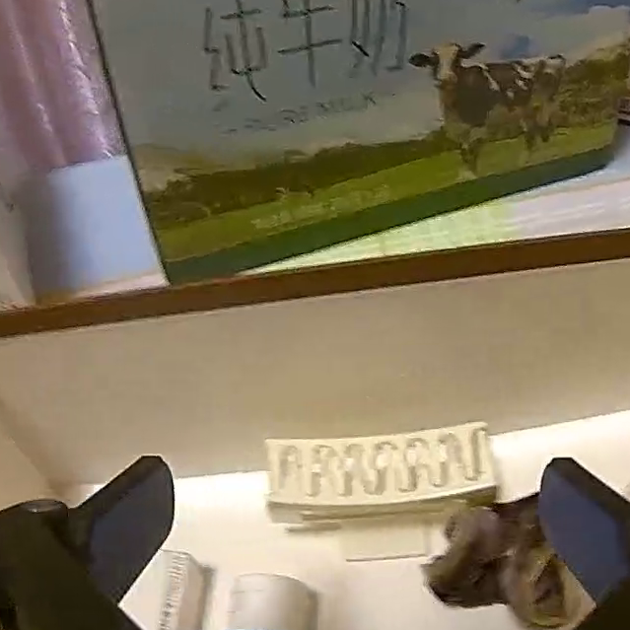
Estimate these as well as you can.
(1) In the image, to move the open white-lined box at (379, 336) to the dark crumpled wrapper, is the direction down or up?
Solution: down
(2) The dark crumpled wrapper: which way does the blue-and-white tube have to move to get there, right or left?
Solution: right
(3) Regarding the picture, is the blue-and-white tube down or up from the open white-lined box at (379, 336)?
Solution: down
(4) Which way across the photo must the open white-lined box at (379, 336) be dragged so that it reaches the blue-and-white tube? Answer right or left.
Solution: left
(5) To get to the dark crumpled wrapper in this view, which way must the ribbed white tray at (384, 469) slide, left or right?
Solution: right
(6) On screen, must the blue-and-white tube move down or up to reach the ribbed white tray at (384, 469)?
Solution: up
